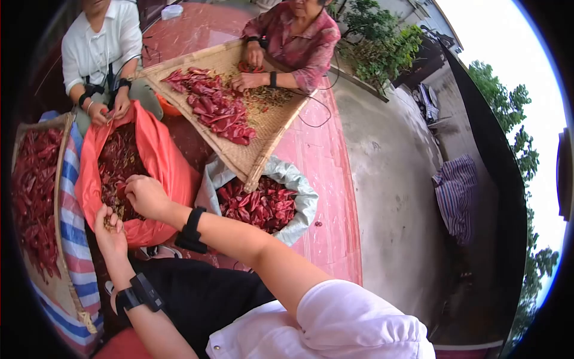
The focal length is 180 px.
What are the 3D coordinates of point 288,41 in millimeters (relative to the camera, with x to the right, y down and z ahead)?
(-14, -606, 678)

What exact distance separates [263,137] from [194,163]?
0.55 m

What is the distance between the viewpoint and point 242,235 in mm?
285

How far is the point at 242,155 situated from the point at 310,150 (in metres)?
1.06

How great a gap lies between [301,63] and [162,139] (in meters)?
0.65

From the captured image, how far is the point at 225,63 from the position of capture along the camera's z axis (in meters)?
0.69

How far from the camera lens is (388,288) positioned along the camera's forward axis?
2.28 metres

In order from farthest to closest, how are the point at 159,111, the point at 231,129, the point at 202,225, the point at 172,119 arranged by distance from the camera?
the point at 172,119, the point at 159,111, the point at 231,129, the point at 202,225

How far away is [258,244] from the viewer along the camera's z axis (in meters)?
0.28

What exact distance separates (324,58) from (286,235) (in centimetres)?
74.0

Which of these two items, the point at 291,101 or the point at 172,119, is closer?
the point at 291,101

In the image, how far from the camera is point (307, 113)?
1.65 metres

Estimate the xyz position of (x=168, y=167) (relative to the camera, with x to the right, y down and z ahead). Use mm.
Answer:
(-355, -19, 447)

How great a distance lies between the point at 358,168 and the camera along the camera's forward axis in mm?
2820

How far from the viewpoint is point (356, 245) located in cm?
199.8

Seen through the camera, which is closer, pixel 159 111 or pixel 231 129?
pixel 231 129

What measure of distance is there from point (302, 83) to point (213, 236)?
61.2 centimetres

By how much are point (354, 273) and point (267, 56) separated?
211.6 centimetres

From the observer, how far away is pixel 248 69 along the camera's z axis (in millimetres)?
765

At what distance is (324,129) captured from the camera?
75.58 inches

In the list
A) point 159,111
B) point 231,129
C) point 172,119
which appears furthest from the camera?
point 172,119

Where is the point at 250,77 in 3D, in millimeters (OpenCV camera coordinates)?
(-157, -373, 627)

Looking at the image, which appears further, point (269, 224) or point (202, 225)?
point (269, 224)
